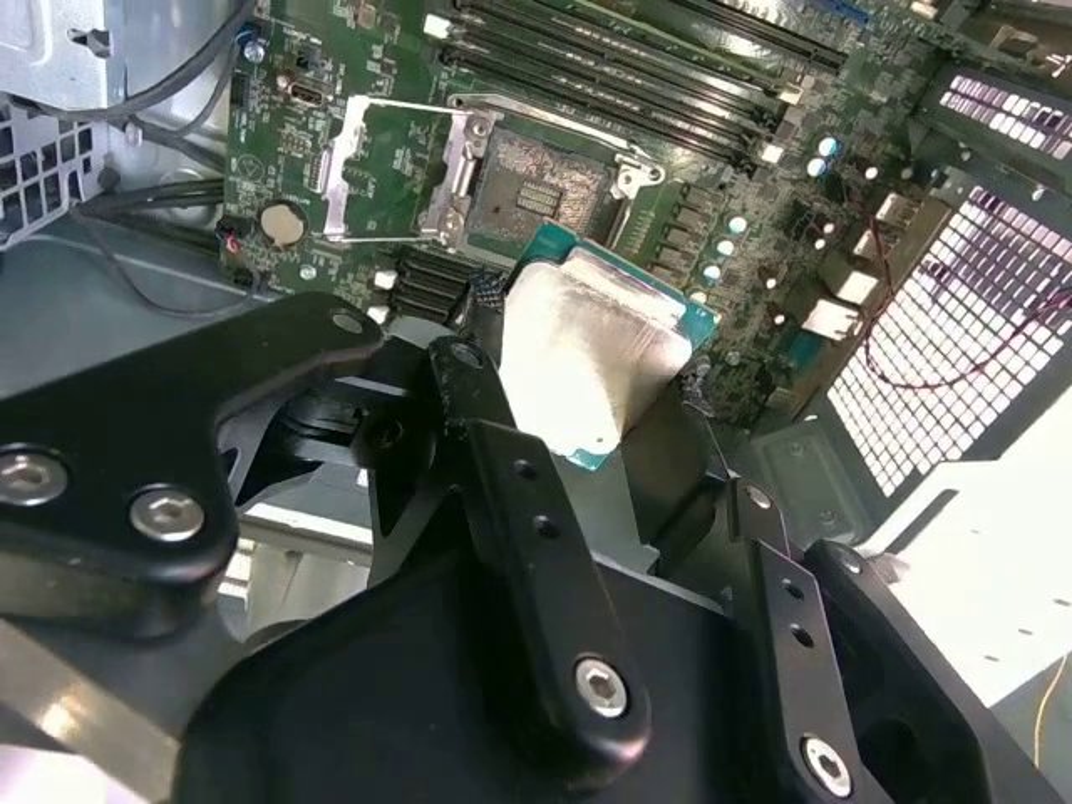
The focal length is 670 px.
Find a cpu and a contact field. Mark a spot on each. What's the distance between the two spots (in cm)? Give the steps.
Cpu: at (595, 352), depth ≈ 14.5 cm
Contact field: at (575, 181), depth ≈ 30.5 cm
Gap in the image plane ≈ 9.0 cm
Depth gap = 30.5 - 14.5 = 16.0 cm
Distance = √(gap in the image plane² + depth gap²) = √(9.0² + 16.0²) = 18.4 cm
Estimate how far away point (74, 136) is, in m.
0.292
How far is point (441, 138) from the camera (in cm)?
29.8
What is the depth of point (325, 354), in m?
0.094
